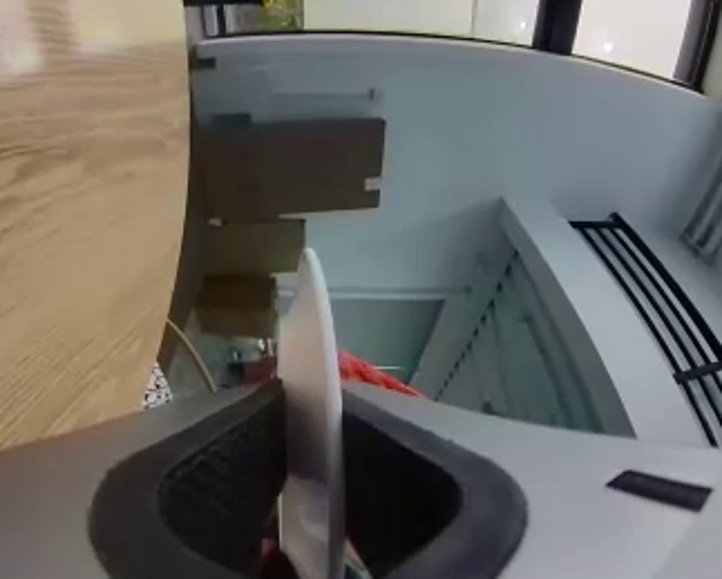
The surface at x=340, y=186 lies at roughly 82.7 inches from the camera.
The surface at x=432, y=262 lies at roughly 116.8 inches from the camera.
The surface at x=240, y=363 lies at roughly 141.9 inches from the camera.
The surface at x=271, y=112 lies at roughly 73.9 inches from the camera.
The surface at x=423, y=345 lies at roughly 152.7 inches from the camera.
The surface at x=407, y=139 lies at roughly 83.3 inches from the camera.
